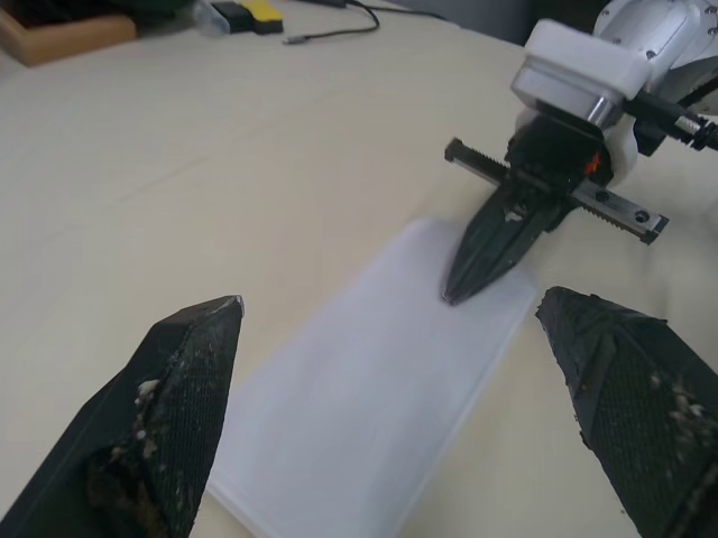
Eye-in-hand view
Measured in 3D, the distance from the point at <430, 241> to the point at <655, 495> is 244 millimeters.
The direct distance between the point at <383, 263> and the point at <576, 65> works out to 150 millimeters.
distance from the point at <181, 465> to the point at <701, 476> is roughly 74 millimeters
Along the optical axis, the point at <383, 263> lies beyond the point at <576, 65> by 98 millimeters.
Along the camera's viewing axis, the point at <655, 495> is 65 millimeters out.
